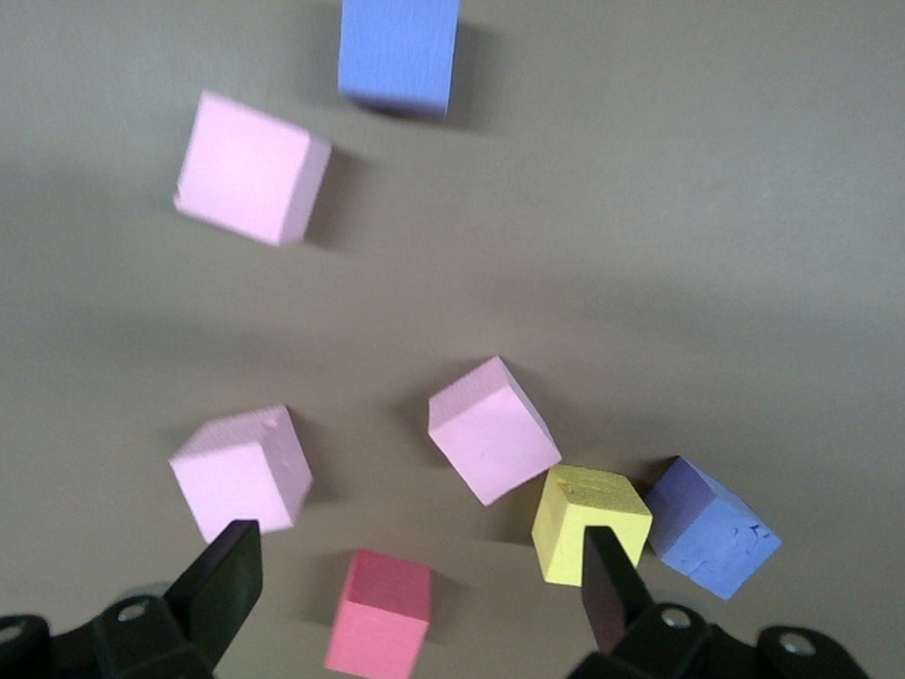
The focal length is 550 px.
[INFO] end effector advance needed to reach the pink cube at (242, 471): 18 cm
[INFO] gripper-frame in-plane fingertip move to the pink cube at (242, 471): 12 cm to the left, 3 cm down
